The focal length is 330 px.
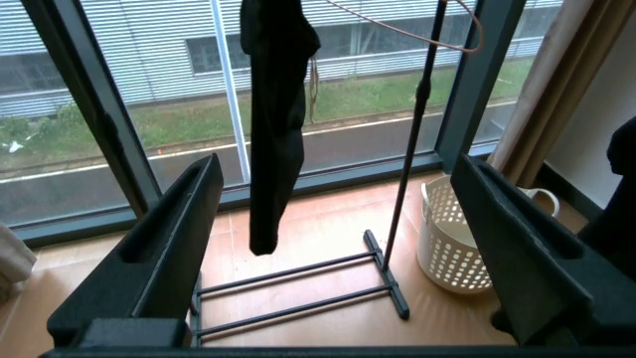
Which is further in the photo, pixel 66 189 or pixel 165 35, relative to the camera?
pixel 66 189

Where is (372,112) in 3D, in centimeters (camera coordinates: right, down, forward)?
(27.3, -32.4, 154.9)

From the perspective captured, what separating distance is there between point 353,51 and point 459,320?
1106mm

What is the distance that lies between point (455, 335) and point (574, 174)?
1038 millimetres

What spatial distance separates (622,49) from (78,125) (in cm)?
213.2

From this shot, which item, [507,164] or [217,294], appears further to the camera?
[507,164]

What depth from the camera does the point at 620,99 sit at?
1277 millimetres

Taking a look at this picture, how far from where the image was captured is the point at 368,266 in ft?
4.383

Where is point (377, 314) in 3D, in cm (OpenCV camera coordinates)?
(22.7, 49.3, 117.9)

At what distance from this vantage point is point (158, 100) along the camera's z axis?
4.135 feet

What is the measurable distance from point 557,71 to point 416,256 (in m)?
0.905

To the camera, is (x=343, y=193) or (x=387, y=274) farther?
(x=343, y=193)

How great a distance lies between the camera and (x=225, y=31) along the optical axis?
1.146 m

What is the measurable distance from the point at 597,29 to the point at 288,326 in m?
1.526

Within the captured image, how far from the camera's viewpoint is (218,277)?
1.303 m

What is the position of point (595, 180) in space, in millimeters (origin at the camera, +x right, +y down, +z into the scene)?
(1278, 0, 1453)

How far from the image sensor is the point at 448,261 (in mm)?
1119

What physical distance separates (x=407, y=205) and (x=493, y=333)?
2.130ft

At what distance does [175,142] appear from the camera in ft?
4.595

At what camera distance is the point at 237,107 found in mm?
1340

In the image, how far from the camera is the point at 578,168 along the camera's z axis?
4.950 feet
